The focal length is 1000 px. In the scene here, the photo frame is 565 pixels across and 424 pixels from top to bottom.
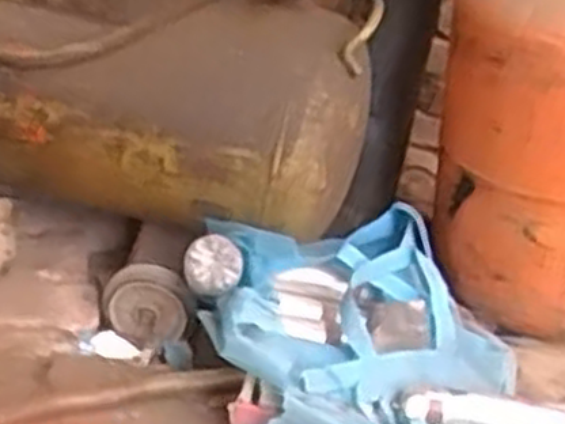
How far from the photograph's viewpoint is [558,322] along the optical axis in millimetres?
1184

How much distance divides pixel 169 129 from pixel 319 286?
0.844ft

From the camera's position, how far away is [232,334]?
0.998 metres

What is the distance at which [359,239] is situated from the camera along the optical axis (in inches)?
46.96

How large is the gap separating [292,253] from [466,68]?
0.945ft

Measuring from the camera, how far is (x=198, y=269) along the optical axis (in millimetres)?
1085

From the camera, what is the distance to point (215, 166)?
108.8cm

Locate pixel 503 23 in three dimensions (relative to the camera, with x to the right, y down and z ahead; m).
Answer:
(0.232, -0.198, 1.067)

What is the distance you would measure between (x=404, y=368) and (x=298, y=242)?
0.180m

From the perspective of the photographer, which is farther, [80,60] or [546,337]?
[546,337]

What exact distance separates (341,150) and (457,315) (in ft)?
0.804

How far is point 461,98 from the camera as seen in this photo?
1159mm

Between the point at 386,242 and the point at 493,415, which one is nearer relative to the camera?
the point at 493,415

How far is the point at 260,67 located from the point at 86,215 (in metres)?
0.376

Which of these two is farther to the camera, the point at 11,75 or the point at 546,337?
the point at 546,337

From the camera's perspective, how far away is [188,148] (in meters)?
1.084

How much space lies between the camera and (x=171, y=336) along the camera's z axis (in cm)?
118.4

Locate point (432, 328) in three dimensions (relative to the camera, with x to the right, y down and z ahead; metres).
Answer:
(0.168, 0.131, 1.129)

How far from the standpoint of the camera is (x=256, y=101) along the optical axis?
1080 mm

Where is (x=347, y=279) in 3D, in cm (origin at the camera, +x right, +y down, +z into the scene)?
(7.5, 7.8, 116.3)

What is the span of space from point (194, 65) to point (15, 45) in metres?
0.199
